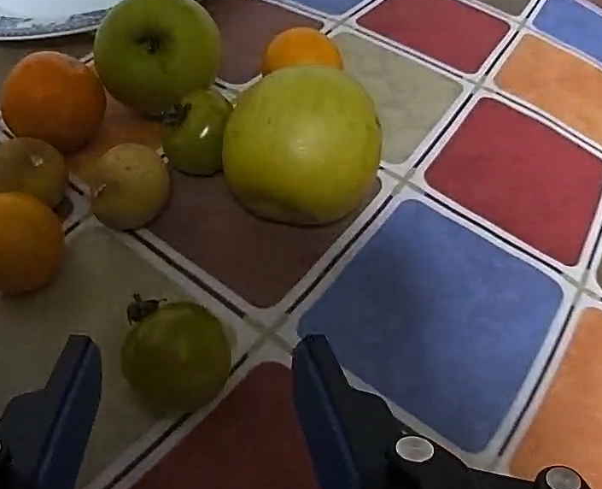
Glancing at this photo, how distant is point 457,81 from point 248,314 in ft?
0.490

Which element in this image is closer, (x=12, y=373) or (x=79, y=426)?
(x=79, y=426)

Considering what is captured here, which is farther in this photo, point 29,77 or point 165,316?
point 29,77

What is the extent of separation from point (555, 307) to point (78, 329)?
15.5 centimetres

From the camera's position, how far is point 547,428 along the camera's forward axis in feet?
0.459

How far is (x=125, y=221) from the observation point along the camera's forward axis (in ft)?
0.530

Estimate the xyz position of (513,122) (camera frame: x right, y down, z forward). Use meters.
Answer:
(0.096, -0.051, 0.216)

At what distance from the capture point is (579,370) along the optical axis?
0.151 meters

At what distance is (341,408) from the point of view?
9.4 centimetres

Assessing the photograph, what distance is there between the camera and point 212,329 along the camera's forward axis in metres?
0.131

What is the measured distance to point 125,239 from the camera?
0.555 ft

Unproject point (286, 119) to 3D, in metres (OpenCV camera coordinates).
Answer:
(-0.004, -0.035, 0.147)

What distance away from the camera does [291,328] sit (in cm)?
15.5

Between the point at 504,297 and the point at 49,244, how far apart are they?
0.476 ft

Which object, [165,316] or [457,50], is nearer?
[165,316]

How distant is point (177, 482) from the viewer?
0.126m

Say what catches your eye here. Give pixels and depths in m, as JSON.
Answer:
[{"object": "small green tomato", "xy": [176, 356], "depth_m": 0.125}]

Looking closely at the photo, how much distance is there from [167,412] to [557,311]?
12.8cm
